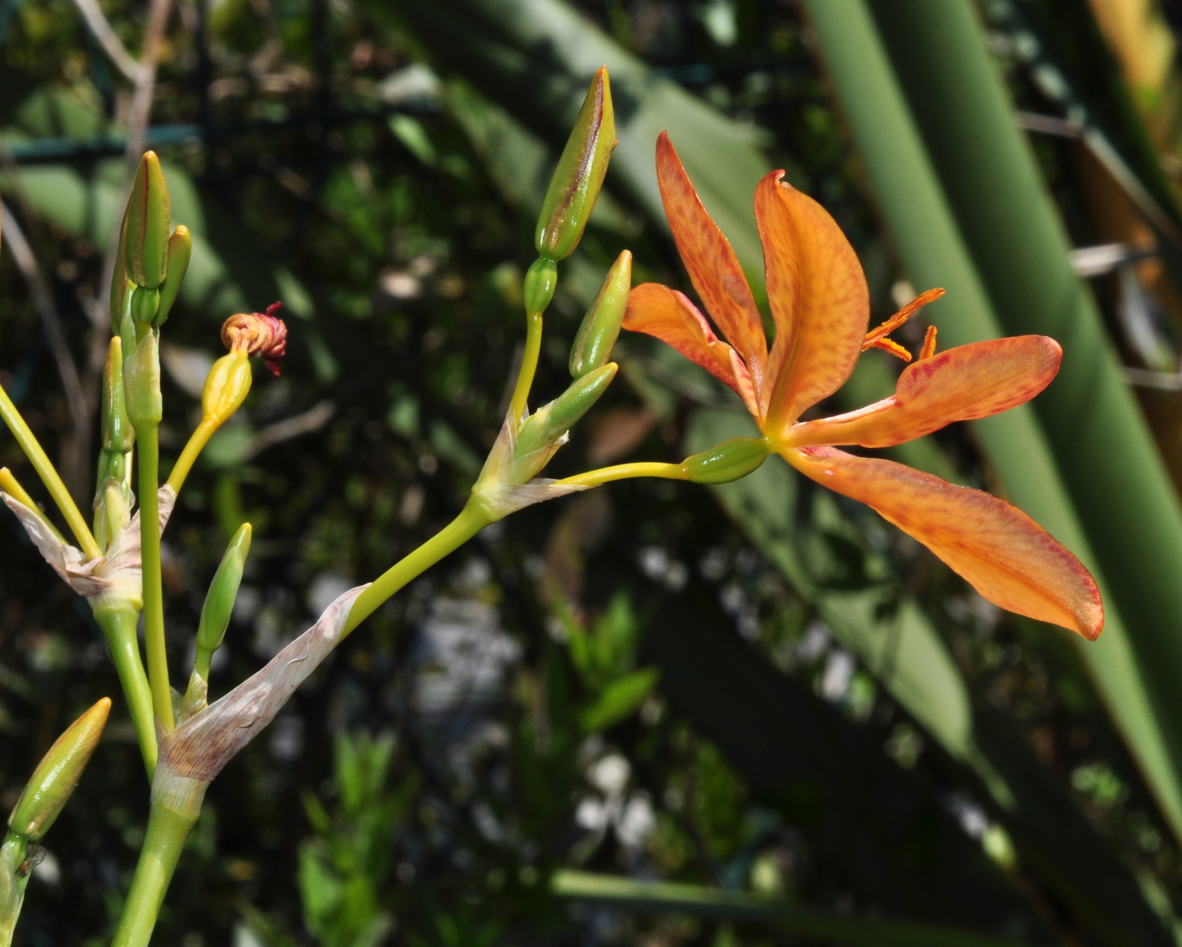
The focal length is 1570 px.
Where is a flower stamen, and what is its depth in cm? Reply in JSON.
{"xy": [895, 323], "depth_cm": 17.4}
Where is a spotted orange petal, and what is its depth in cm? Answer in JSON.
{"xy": [968, 537], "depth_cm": 13.8}
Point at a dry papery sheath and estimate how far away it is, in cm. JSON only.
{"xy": [242, 710], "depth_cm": 13.1}
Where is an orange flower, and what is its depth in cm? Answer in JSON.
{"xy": [830, 359], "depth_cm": 14.7}
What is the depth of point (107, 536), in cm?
14.1
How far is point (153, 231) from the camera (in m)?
0.13
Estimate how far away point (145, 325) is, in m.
0.13
